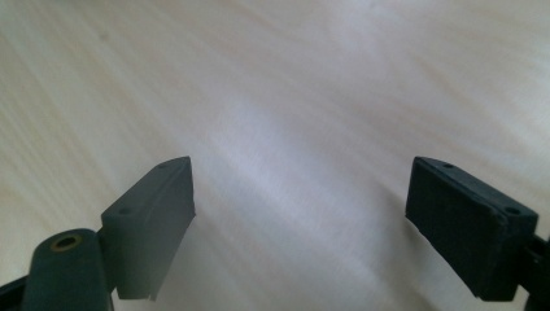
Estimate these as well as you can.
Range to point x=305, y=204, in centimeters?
approximately 10.9 centimeters
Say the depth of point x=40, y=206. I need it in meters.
approximately 0.113 meters
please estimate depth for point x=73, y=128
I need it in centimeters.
approximately 13.1 centimeters
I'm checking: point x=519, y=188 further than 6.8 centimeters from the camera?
yes
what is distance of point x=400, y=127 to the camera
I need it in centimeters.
approximately 12.4 centimeters
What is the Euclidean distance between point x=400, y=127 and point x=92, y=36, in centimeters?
approximately 17.6 centimeters
